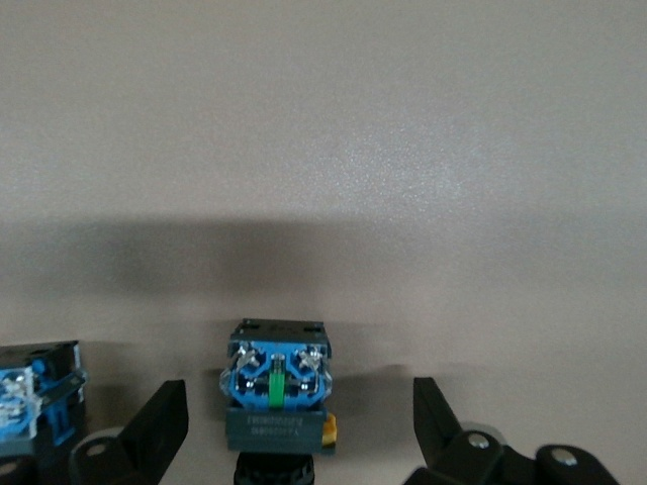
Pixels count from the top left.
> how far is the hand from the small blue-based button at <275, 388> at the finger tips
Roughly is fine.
0.03 m
